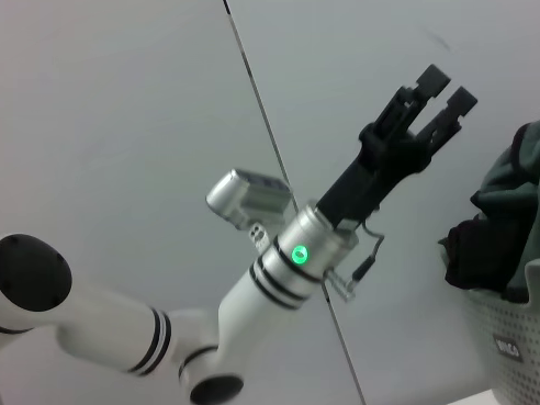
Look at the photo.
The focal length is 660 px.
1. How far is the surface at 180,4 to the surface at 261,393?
Approx. 46.6 centimetres
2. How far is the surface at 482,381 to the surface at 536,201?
Approx. 28.0 centimetres
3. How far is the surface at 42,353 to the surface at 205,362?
Approx. 31.1 centimetres
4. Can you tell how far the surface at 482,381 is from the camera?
Approx. 79.5 centimetres
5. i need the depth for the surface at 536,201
Approx. 61.5 centimetres
